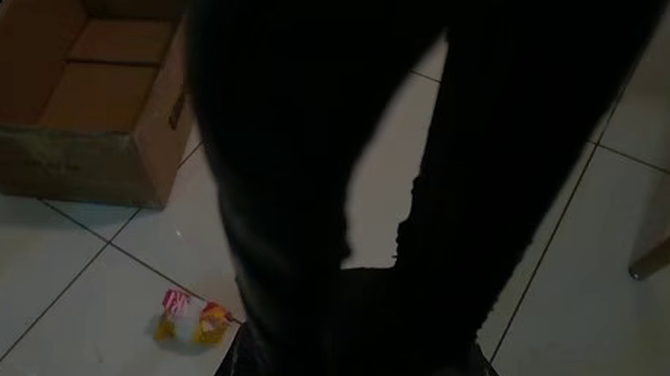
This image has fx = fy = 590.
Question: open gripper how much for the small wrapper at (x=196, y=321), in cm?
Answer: 5.7cm

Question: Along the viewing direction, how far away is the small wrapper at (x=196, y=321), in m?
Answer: 0.772m

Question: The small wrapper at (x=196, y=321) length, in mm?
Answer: 87mm

